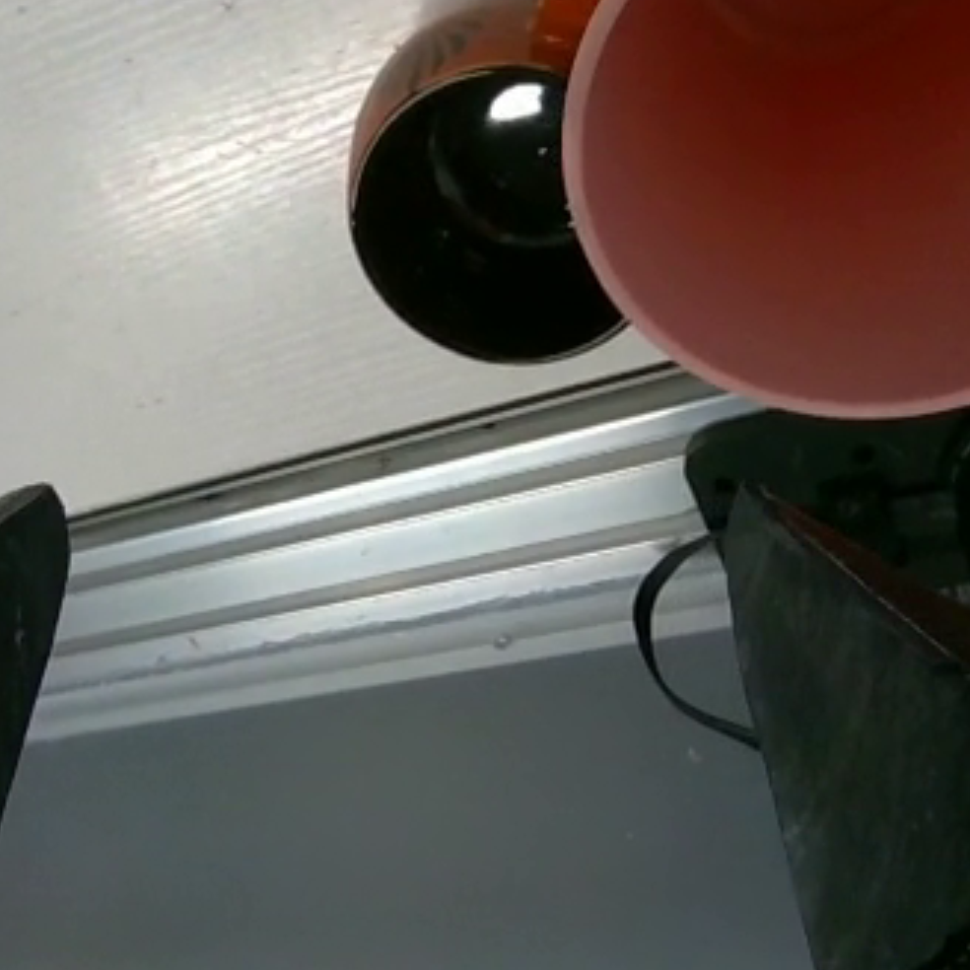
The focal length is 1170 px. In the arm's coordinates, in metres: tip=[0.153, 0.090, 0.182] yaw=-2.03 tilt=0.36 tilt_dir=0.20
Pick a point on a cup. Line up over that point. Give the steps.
Cup: at (924, 45)
Where the gripper would land: (575, 67)
Gap right in the image ≈ 0.076 m
Gap up in the image ≈ 0.021 m
Image right, in the arm's axes = (cos(yaw), sin(yaw)) = (cos(-2.03), sin(-2.03)) = (-0.443, -0.896)
Image up, in the arm's axes = (-sin(yaw), cos(yaw)) = (0.896, -0.443)
Move = gap right × image right + gap up × image up = 0.076 × (-0.443, -0.896) + 0.021 × (0.896, -0.443) = (-0.015, -0.077) m
New position = tip + move = (0.153, 0.090) + (-0.015, -0.077) = (0.138, 0.013) m
Distance to move = √((-0.015)² + (-0.077)²) = 0.078 m
Lined up before moving (within 0.02 m)? 0.078 ≥ 0.02, so no
